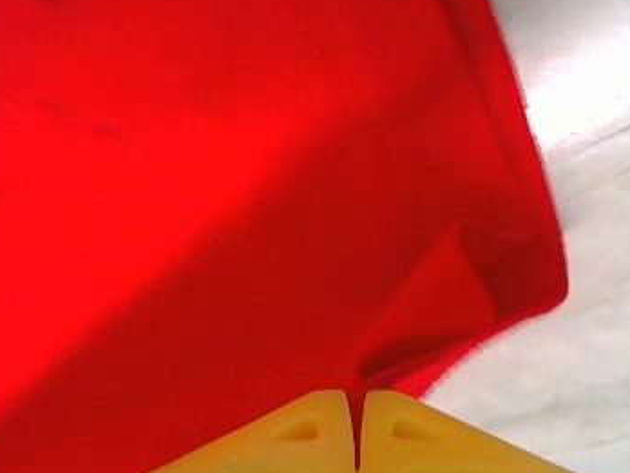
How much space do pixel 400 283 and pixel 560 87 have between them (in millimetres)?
48

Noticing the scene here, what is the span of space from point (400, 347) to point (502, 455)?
2.74 inches

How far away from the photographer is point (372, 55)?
0.122 m

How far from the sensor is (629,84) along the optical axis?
0.400 ft

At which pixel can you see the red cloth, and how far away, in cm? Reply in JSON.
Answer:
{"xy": [100, 53], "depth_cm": 13.3}

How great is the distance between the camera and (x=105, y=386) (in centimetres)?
17.5

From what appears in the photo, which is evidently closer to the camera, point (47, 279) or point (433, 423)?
point (433, 423)

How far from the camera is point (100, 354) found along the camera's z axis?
171 mm

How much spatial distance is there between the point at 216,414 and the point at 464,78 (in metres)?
0.097

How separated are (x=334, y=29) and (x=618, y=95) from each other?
52 mm

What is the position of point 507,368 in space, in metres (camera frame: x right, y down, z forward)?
(0.044, 0.030, 0.164)

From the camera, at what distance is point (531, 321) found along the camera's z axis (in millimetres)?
155

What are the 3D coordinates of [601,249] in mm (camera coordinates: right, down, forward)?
(58, 3, 142)

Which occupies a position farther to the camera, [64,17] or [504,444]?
[64,17]

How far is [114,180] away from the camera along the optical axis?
14.7cm

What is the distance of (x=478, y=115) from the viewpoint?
12.4cm

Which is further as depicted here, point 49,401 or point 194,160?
point 49,401

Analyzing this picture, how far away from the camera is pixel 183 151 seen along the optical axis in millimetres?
140
